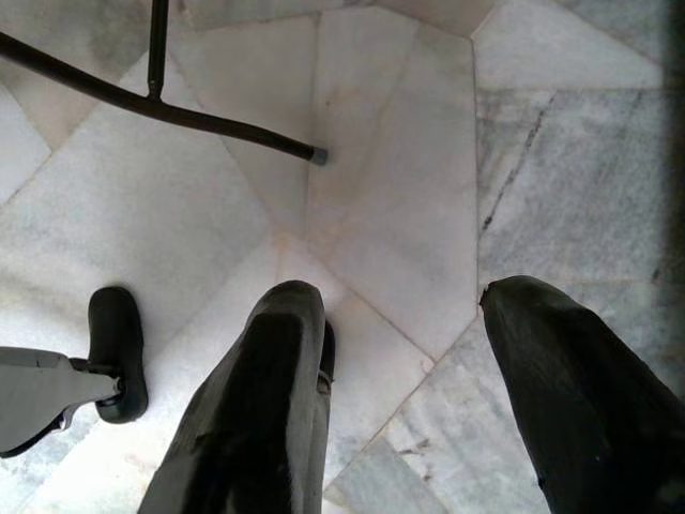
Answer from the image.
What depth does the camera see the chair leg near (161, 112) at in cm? 50.5 cm.
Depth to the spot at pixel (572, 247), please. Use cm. 63.4 cm.
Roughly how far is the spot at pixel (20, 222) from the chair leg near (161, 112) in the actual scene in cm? 32.5 cm.
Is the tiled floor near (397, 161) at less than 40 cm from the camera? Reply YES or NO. NO.
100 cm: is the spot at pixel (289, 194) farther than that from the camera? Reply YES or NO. NO.
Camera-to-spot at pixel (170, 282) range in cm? 64.1 cm.
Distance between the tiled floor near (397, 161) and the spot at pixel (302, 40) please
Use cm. 23.1 cm.
